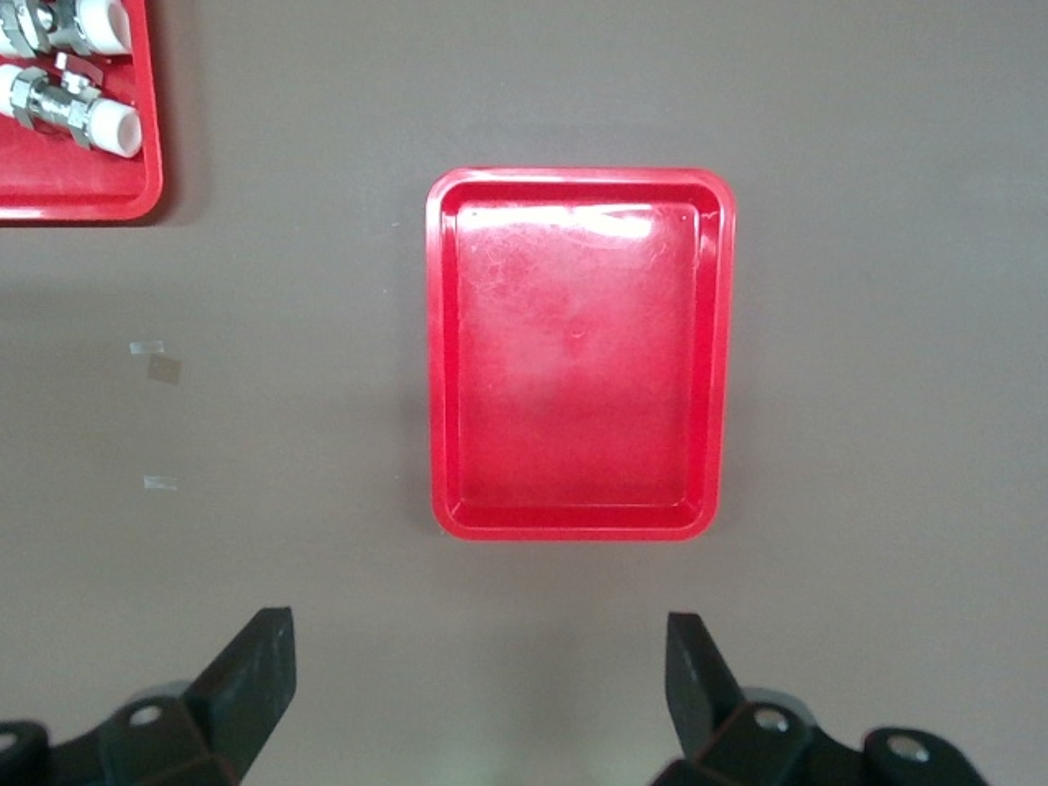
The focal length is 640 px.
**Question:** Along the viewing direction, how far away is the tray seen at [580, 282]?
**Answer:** about 57.4 centimetres

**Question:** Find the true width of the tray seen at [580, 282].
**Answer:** about 26.2 centimetres

